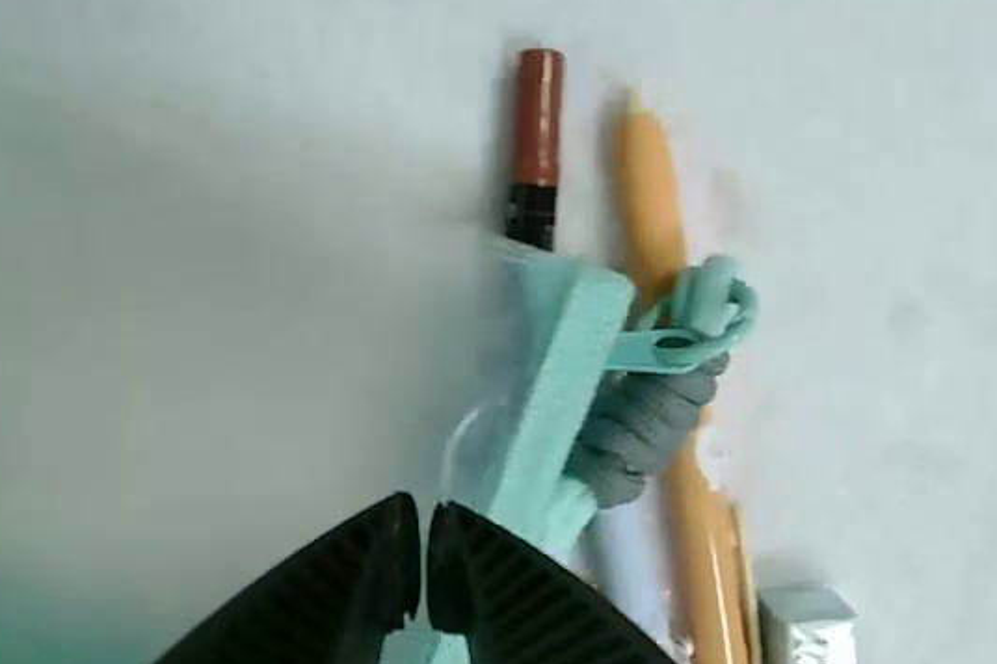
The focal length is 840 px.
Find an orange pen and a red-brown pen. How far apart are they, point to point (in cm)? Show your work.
Orange pen: pixel (705, 551), depth ≈ 17.9 cm
Red-brown pen: pixel (536, 127), depth ≈ 16.6 cm
Offset across the image ≈ 9.4 cm
Depth offset = 17.9 - 16.6 = 1.3 cm
Straight-line distance = √(offset across the image² + depth offset²) = √(9.4² + 1.3²) = 9.5 cm
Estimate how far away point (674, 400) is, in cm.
16.8
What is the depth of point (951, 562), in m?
0.187
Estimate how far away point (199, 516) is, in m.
0.183
